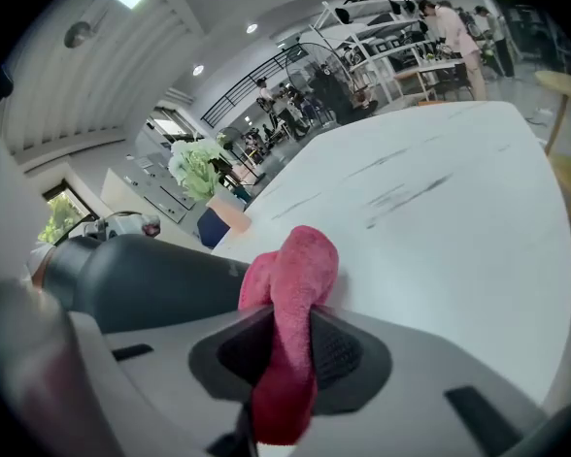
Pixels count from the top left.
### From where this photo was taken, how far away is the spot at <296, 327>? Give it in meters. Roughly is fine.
0.08

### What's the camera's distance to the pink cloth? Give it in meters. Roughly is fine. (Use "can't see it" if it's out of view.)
0.09

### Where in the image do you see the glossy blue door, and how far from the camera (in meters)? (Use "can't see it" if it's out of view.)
can't see it

